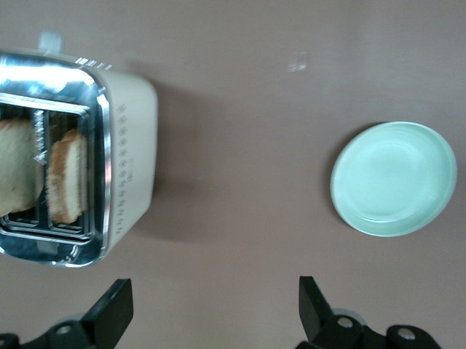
**offset fingertips→the toaster, gripper frame, all three axes
A rough figure will do.**
Left by 17cm, up by 14cm, forward by 13cm

**How big a vertical shift, in the gripper frame, aims the gripper at the light-brown bread slice near (22,183)? A rough figure will do.**
Up by 4cm

**sideways offset the green plate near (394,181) vs gripper
A rough figure will do.**
Right by 28cm

